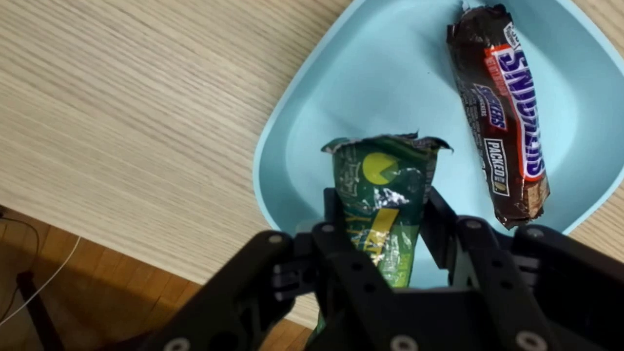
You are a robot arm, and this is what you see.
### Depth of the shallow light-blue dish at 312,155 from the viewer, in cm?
It's 22.4 centimetres away.

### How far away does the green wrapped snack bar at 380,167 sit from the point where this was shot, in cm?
That's 13.8 centimetres.

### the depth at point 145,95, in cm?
20.7 centimetres or so.

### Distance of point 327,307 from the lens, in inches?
It's roughly 4.3 inches from the lens.

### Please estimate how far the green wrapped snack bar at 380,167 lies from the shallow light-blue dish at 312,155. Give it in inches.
That's roughly 3.6 inches.

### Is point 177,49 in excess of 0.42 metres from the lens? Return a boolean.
False

